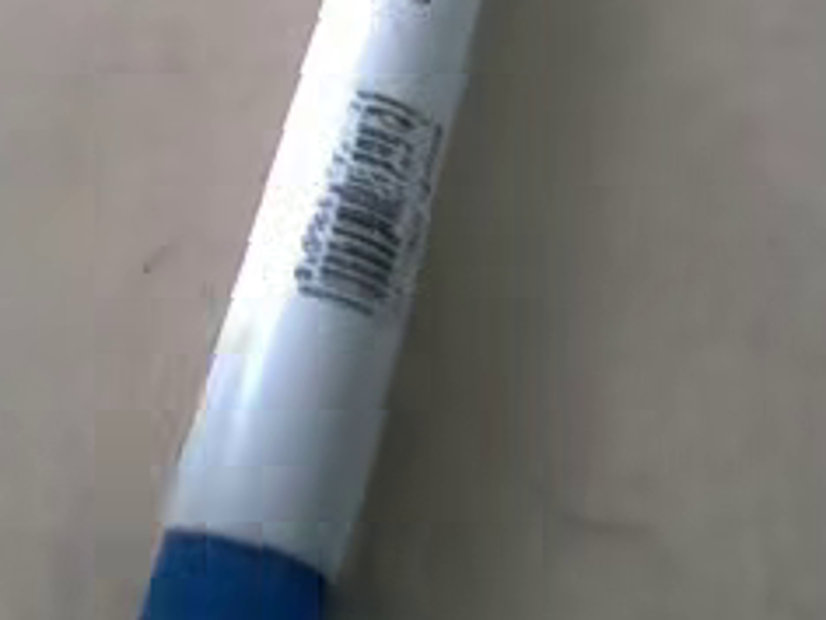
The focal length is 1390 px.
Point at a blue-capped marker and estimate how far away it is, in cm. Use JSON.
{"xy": [274, 460], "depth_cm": 9.9}
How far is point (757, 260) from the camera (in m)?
0.121
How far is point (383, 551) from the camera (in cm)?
10.8
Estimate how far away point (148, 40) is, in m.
0.133
